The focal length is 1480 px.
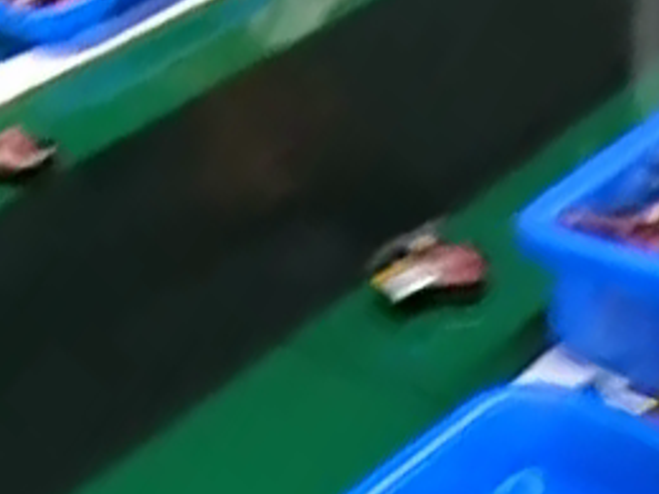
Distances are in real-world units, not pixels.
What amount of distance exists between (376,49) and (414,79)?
51 millimetres

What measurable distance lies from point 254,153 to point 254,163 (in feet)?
0.04

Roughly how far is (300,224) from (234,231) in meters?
0.07

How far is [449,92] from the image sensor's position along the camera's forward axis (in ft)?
4.68

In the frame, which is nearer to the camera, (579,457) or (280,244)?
(579,457)

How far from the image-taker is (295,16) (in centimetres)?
163.4

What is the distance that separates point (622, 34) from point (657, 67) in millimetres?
65

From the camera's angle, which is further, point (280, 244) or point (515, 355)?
point (280, 244)

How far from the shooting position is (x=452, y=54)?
138.9 centimetres

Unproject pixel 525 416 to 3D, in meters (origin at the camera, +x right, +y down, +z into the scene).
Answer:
(0.068, 0.059, 0.522)

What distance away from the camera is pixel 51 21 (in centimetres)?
90.0

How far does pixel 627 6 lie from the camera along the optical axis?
1390 millimetres

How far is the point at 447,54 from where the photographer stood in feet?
4.55

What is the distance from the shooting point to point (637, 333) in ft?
1.84

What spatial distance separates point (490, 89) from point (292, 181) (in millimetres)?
217

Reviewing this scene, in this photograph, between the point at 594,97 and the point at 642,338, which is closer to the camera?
the point at 642,338

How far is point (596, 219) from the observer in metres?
0.55

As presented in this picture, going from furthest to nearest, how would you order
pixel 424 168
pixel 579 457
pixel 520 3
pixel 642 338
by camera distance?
1. pixel 424 168
2. pixel 520 3
3. pixel 642 338
4. pixel 579 457

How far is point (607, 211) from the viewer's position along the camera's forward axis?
0.56 m

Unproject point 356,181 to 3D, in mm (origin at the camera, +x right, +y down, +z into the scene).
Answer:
(26, -66, 1498)

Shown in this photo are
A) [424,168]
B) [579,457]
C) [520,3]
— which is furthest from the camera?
[424,168]

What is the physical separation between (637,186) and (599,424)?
118 millimetres

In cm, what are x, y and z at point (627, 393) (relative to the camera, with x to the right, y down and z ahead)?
(11.0, 5.5, 55.7)
